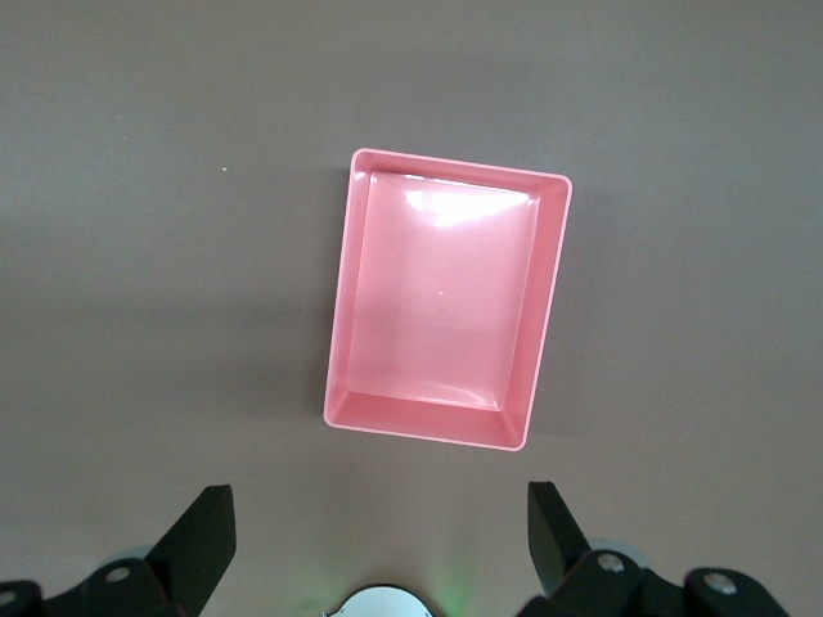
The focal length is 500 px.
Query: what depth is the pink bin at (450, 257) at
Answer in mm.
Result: Estimated at 650 mm.
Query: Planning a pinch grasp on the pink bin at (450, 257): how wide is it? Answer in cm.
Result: About 24.5 cm.
